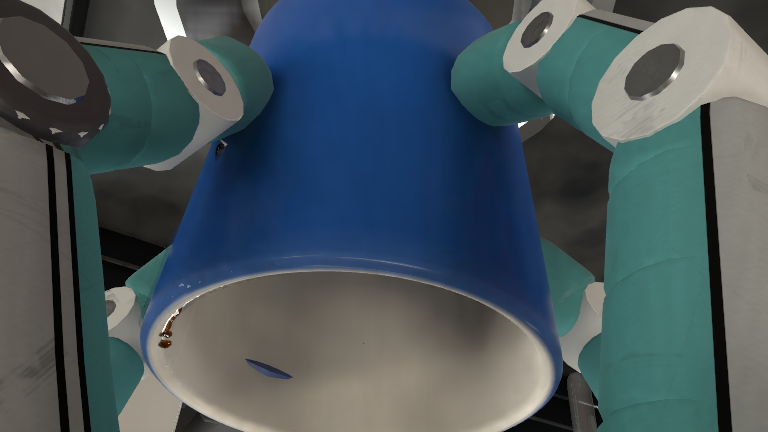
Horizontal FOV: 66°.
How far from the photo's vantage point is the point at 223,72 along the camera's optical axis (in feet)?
0.33

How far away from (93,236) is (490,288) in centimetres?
5.6

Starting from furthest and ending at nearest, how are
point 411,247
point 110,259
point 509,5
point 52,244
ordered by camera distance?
point 110,259, point 509,5, point 411,247, point 52,244

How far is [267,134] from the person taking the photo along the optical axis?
10.8cm

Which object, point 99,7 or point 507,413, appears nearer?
point 507,413

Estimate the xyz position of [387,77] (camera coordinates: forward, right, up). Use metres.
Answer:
(0.114, 0.001, 0.027)

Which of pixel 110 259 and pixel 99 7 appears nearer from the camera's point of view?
pixel 99 7

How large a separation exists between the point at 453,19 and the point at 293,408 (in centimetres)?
10.1

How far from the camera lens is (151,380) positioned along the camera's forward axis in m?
0.35

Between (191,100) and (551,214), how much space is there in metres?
0.26

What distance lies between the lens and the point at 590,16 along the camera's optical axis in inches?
3.41

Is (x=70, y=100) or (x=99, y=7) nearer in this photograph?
(x=70, y=100)

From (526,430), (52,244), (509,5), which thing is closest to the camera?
(52,244)

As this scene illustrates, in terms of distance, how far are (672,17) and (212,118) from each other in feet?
0.21

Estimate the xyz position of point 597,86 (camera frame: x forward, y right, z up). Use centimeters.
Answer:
(7.5, 2.7, 1.7)

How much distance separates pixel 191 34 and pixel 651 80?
0.17 meters

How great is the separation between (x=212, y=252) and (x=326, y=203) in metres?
0.02

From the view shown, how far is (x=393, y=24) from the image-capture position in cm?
12.8

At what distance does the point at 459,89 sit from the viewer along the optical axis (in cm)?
11.5

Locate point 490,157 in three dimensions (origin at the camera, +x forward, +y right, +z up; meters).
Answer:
(0.112, 0.020, 0.011)

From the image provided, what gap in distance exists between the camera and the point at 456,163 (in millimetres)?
104

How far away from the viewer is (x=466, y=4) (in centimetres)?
14.8

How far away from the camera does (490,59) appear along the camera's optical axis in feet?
0.35
